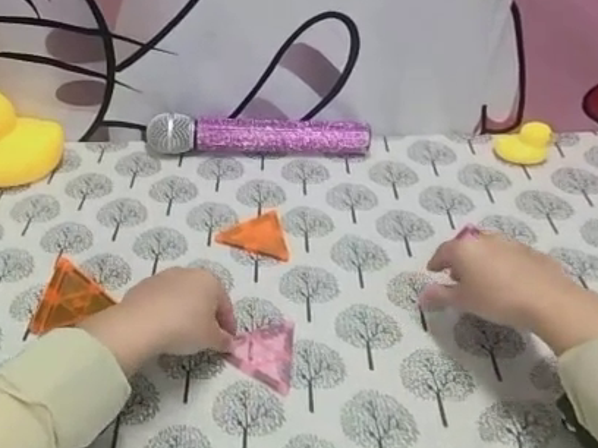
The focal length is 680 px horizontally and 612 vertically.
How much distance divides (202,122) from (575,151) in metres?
0.394

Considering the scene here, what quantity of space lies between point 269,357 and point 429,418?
116 mm

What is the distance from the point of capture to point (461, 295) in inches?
20.46

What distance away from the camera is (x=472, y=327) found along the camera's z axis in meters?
0.575

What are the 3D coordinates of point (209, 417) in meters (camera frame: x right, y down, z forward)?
(-0.063, 0.149, 0.484)

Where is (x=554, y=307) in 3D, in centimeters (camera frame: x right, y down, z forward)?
(15.0, 5.4, 46.0)

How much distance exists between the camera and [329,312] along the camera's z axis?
57.5 cm

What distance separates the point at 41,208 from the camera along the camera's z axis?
25.60 inches

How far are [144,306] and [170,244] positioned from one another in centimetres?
19.3

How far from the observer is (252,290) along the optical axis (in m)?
0.585

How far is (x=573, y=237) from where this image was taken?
67.5 cm

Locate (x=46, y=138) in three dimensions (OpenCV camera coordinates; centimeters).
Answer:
(-26.7, -10.0, 68.8)

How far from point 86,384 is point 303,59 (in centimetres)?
47.4

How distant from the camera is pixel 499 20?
0.703m

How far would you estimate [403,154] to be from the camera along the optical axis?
0.771m

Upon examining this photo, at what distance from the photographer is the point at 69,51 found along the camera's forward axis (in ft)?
2.218
